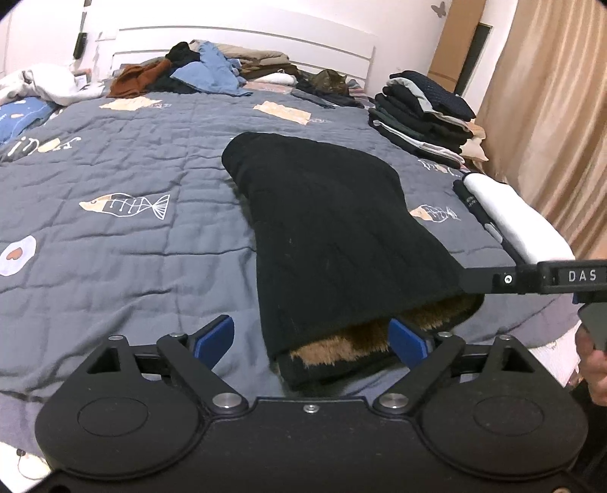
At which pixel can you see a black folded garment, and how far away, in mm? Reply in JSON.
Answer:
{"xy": [334, 228], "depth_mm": 260}

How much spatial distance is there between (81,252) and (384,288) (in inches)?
12.63

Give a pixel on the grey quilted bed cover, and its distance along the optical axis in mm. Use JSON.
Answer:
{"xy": [114, 159], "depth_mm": 396}

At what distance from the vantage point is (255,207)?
28.9cm

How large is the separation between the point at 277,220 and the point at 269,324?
0.097 meters

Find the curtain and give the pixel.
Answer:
(550, 95)

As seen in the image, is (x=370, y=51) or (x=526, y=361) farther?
(x=370, y=51)

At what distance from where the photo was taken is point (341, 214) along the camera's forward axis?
275mm

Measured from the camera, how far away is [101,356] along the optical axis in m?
0.073

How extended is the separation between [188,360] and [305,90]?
5.053 ft

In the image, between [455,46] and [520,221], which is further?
[455,46]

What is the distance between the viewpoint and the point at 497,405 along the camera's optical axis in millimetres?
50

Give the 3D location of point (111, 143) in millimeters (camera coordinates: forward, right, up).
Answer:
(446, -409, 219)

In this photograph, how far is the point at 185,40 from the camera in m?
1.237

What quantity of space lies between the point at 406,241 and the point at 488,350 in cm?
21.1

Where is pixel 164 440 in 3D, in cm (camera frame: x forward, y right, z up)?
(4.3, -3.0, -3.9)

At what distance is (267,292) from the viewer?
227 millimetres

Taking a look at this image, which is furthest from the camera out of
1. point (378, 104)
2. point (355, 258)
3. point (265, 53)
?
point (265, 53)

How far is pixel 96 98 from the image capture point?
0.721 m

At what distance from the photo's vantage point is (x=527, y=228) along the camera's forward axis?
0.512 m
